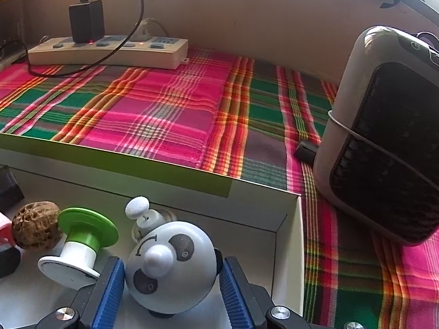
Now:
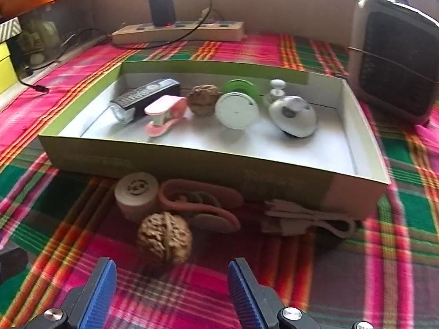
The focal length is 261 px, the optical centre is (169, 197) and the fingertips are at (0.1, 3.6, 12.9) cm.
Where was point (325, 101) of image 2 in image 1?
[257, 222]
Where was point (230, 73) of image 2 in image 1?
[108, 168]
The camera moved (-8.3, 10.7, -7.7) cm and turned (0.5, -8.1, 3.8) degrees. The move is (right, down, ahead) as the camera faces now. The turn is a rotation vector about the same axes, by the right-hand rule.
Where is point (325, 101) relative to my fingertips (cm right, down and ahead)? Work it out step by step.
Match in image 1: (257, 222)
Lens distortion: too large to triangulate
Depth by eye ≈ 21.3 cm
Right of the camera ≈ 15.5 cm
Down from the camera ≈ -9.5 cm
Offset = (right, down, depth) - fingertips = (15.5, -9.5, 21.3) - (0.1, 3.6, 12.9) = (15.4, -13.1, 8.4) cm
Between the fingers? no
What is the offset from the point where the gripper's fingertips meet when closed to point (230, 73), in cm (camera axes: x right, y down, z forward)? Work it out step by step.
Match in image 1: (108, 168)
Lens distortion: too large to triangulate
Depth by eye ≈ 23.3 cm
Right of the camera ≈ 6.1 cm
Down from the camera ≈ -12.2 cm
Offset = (right, down, depth) - fingertips = (6.1, -12.2, 23.3) - (0.1, 3.6, 12.9) = (6.0, -15.8, 10.4) cm
Between the fingers? no
